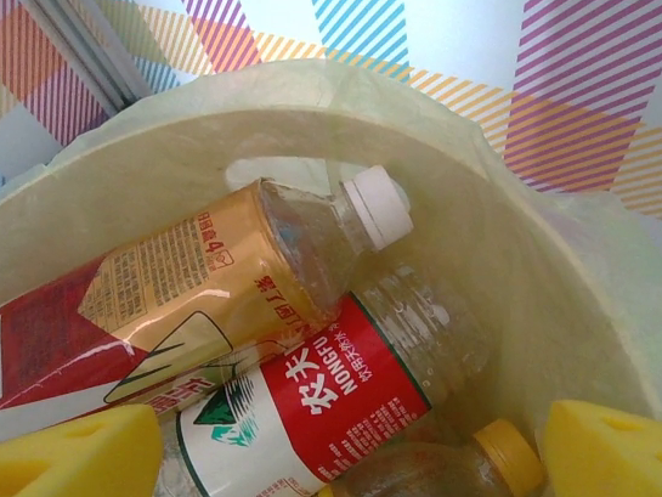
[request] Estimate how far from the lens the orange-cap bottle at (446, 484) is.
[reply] 18.0 centimeters
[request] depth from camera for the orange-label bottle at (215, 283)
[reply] 16.5 centimeters
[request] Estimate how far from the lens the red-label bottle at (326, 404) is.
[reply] 18.2 centimeters
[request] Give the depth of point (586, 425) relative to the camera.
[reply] 7.7 centimeters
